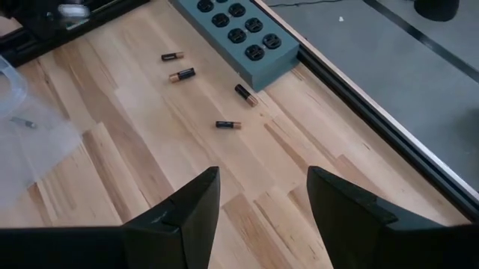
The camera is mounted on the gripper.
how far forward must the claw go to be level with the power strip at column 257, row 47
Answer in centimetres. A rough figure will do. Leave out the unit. 36
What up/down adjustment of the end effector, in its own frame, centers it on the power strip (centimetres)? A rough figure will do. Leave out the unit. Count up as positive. +5
